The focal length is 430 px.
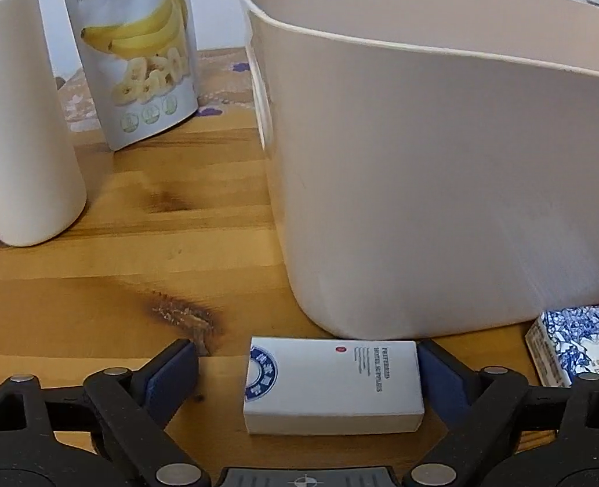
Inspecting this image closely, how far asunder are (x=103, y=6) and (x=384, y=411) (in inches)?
11.17

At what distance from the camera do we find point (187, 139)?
11.74 inches

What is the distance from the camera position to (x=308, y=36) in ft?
0.280

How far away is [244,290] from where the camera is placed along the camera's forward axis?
0.192m

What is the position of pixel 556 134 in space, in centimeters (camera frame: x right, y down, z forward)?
(6.4, -2.7, 9.1)

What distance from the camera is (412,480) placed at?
0.196 feet

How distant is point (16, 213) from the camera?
199mm

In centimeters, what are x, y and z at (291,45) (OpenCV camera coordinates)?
(-0.2, -4.5, 9.1)

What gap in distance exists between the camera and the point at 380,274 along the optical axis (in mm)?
129

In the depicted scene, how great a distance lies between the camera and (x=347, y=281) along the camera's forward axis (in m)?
0.134

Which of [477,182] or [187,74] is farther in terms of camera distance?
[187,74]

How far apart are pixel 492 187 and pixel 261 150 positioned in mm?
202

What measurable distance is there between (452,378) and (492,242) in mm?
42

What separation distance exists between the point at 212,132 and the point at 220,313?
169 mm

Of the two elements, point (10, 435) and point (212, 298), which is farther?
point (212, 298)

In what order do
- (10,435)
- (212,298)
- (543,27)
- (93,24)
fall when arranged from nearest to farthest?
(10,435) → (212,298) → (93,24) → (543,27)

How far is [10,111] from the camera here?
0.545 ft
